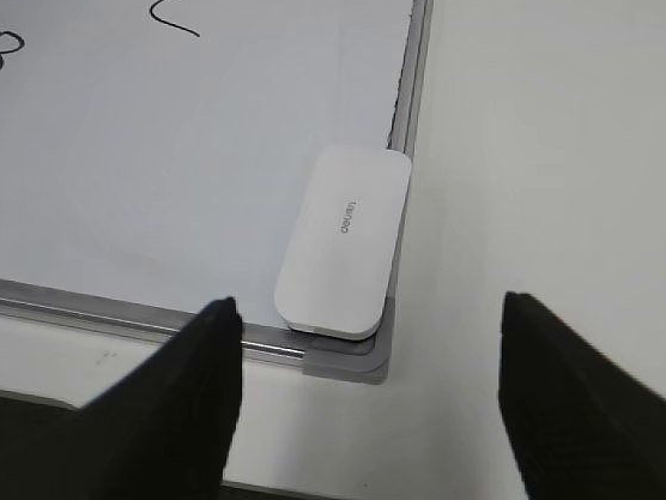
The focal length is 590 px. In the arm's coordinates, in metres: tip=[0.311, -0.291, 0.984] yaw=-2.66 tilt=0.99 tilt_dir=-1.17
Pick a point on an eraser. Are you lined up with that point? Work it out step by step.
Eraser: pixel (344, 241)
Where the gripper would land if lowered straight down: (313, 484)
Gap right in the picture ~ 0.012 m
Gap up in the picture ~ 0.124 m
Picture right, in the arm's axes = (cos(yaw), sin(yaw)) = (cos(-2.66), sin(-2.66)) = (-0.886, -0.463)
Picture up, in the arm's axes = (-sin(yaw), cos(yaw)) = (0.463, -0.886)
Move = gap right * picture right + gap up * picture up = 0.012 * (-0.886, -0.463) + 0.124 * (0.463, -0.886) = (0.047, -0.115) m
Target = tip + move = (0.311, -0.291) + (0.047, -0.115) = (0.358, -0.406) m
Distance to move = sqrt(0.047**2 + (-0.115)**2) = 0.124 m
Lined up (within 0.02 m)? 0.124 >= 0.02, so no
